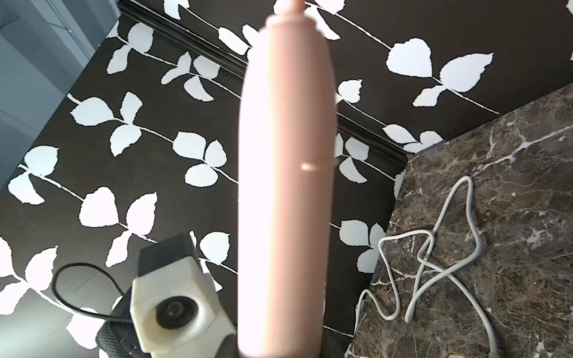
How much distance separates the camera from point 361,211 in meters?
0.85

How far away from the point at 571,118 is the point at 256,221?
22.33 inches

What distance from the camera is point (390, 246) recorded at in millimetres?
744

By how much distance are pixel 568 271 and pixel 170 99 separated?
84.4 cm

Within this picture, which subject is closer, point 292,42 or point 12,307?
point 292,42

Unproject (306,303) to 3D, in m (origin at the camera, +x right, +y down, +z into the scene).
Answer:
(0.004, 0.026, 0.066)

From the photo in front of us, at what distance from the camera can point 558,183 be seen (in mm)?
413

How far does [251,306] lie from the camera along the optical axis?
0.219 ft

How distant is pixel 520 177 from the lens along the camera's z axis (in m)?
0.47

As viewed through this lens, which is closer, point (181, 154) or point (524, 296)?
point (524, 296)

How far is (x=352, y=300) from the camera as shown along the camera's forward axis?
797 mm

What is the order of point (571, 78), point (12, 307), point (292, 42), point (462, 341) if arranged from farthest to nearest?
point (12, 307), point (571, 78), point (462, 341), point (292, 42)

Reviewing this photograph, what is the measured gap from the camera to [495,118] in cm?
62.7

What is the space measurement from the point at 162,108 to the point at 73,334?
0.55 m

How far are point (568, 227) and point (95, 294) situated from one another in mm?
879

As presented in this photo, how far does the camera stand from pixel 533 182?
0.45m

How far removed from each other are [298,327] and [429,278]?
58.7cm

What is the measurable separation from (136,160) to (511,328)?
2.639ft

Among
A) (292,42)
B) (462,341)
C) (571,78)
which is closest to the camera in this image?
(292,42)

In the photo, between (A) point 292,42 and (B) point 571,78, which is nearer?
(A) point 292,42

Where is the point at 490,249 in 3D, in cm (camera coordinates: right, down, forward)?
(31.9, 10.2, 46.8)

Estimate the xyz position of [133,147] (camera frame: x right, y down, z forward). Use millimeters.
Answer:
(-403, -77, 748)

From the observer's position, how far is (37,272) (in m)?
0.65
